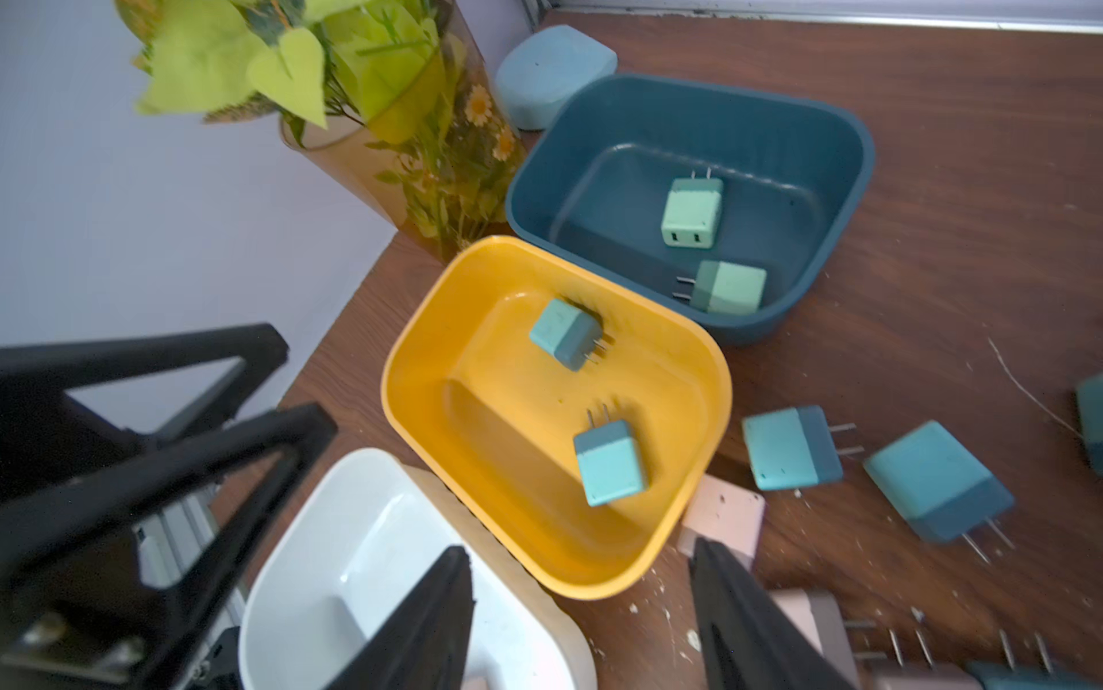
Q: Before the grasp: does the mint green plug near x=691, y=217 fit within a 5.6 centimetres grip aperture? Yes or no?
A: Yes
